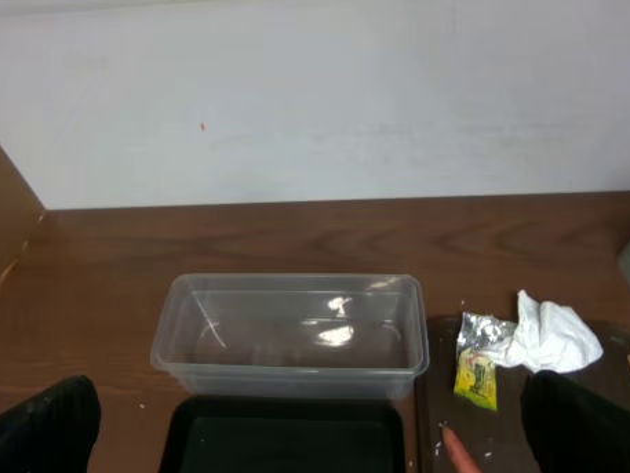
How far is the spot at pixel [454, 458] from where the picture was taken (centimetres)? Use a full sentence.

The depth of the spot at pixel [454, 458] is 50.3 centimeters.

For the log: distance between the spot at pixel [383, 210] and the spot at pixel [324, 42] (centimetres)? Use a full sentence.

In the real scene, the spot at pixel [383, 210] and the spot at pixel [324, 42] are separated by 30.4 centimeters, point to point.

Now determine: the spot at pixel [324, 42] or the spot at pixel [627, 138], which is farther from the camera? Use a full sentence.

In terms of distance to the camera, between the spot at pixel [324, 42] and the spot at pixel [627, 138] the larger belongs to the spot at pixel [627, 138].

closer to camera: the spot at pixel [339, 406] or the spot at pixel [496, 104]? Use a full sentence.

Out of the spot at pixel [339, 406] and the spot at pixel [496, 104], closest to the camera is the spot at pixel [339, 406].

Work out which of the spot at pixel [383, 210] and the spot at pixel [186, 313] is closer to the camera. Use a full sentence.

Of the two, the spot at pixel [383, 210] and the spot at pixel [186, 313], the one nearest the camera is the spot at pixel [186, 313].

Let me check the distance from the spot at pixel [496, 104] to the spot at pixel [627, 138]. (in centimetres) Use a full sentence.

From the spot at pixel [496, 104] to the spot at pixel [627, 138] it is 22.5 centimeters.

